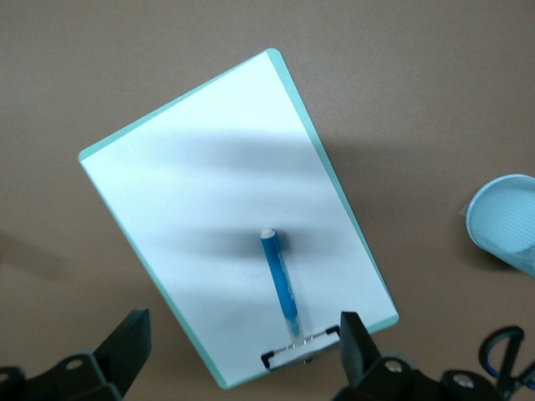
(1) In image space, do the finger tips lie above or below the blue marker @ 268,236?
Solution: below
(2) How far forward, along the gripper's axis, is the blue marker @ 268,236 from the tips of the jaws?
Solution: 15.9 centimetres
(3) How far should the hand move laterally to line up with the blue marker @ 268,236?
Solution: right 1.2 centimetres
